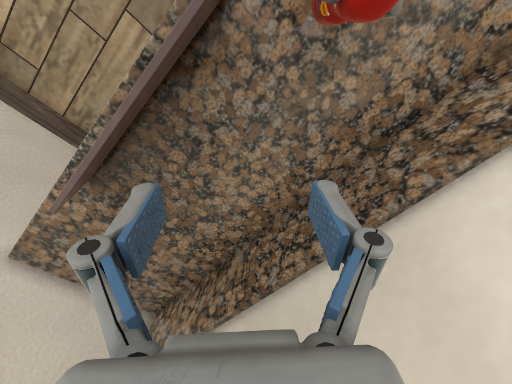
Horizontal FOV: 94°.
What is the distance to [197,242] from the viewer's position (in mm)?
686

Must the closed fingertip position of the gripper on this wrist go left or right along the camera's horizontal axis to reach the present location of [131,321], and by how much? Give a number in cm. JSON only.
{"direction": "left", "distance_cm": 2.6}

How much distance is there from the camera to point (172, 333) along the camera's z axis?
711 mm

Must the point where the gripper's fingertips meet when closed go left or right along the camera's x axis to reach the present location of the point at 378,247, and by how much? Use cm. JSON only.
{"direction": "right", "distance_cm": 5.8}

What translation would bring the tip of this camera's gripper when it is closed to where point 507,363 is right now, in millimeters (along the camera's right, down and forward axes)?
(272, 172, 111)

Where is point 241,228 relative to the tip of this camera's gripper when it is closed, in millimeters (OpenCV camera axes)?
(-30, 96, 530)

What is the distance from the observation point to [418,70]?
464 millimetres

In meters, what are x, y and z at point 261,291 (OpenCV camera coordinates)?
(0.013, 0.227, 0.541)

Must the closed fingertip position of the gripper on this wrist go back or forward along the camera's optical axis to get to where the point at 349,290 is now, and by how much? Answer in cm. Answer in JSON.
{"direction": "back", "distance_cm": 5.8}

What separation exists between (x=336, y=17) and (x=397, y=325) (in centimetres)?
40.9

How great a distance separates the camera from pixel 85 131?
1199 millimetres

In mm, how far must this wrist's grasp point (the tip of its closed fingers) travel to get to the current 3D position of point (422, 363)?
338

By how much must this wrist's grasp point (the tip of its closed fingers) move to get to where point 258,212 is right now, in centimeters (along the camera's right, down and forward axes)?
(1.7, 4.9, 50.2)

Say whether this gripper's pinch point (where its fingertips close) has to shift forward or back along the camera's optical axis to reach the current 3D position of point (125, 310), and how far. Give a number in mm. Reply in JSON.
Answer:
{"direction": "back", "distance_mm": 65}

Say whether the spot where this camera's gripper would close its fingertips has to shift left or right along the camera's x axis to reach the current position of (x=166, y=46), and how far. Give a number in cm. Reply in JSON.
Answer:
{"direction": "left", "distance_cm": 10.9}

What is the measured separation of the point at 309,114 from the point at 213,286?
1.772ft

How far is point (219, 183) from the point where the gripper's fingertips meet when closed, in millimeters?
452

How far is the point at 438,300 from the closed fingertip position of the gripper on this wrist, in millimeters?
343

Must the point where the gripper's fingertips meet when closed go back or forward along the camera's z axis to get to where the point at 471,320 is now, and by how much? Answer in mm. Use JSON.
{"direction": "forward", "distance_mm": 149}

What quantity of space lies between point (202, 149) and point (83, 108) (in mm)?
987
